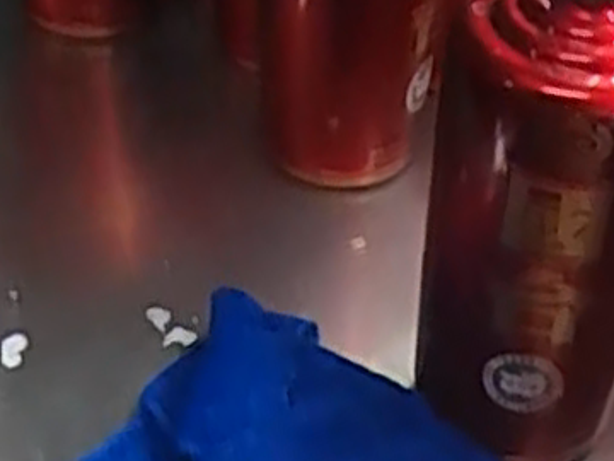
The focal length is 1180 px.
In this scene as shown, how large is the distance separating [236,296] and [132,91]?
197 millimetres

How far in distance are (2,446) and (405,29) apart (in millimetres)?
229

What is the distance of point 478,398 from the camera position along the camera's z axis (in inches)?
16.47

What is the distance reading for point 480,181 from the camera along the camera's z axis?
377 mm

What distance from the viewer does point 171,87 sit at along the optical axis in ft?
2.061

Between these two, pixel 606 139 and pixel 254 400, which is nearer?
pixel 606 139

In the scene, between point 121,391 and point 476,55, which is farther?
point 121,391

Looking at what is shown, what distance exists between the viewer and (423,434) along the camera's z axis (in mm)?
435

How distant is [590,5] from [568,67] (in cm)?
1.9

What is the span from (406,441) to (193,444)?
2.98 inches

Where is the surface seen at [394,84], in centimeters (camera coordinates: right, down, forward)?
(3.9, -6.5, 52.0)

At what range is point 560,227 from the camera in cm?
35.3

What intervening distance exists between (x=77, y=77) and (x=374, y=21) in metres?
0.193

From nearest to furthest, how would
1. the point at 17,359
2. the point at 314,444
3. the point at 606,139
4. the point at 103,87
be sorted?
the point at 606,139, the point at 314,444, the point at 17,359, the point at 103,87

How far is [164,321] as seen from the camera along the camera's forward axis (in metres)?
0.489

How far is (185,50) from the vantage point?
623mm

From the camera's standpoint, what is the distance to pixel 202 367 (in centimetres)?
45.0

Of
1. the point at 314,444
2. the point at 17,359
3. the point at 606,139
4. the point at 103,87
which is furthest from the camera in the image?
the point at 103,87

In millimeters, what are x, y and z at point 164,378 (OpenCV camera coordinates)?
(-54, 56, 457)

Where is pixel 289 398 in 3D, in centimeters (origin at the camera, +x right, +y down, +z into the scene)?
(-0.6, 6.0, 43.0)

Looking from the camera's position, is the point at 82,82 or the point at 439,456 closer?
the point at 439,456

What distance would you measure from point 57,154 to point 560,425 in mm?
299

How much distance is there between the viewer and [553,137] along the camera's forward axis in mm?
340
